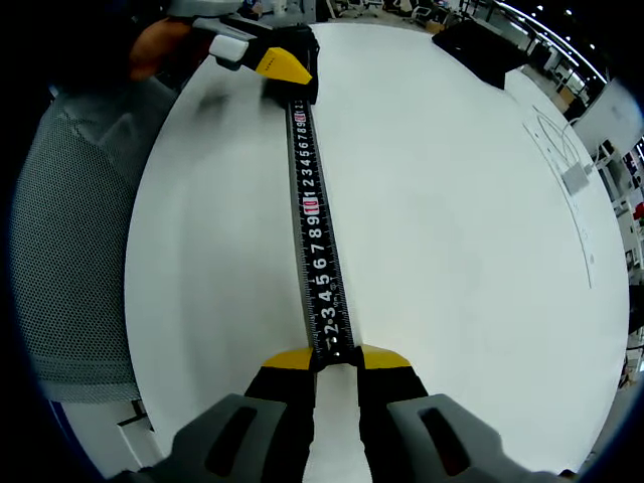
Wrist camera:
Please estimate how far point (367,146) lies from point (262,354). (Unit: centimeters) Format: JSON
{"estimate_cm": 18.5}
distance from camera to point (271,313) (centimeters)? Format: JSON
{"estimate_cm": 13.2}
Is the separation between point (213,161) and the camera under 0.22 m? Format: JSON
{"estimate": true}
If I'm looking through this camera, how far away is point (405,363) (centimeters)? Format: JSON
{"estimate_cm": 8.1}
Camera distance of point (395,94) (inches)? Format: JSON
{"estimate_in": 7.9}
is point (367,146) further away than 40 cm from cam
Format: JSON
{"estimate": false}
